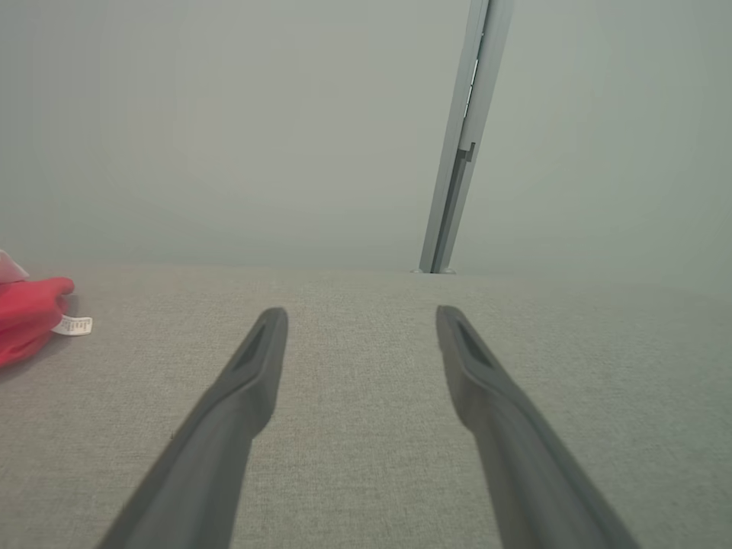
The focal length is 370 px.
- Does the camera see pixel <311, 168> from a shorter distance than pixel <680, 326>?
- no
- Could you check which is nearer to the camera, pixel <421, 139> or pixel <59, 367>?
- pixel <59, 367>
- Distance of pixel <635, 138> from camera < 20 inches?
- no
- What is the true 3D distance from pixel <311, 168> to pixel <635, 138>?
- approximately 24.9 inches
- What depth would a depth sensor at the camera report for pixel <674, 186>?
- approximately 30.7 inches
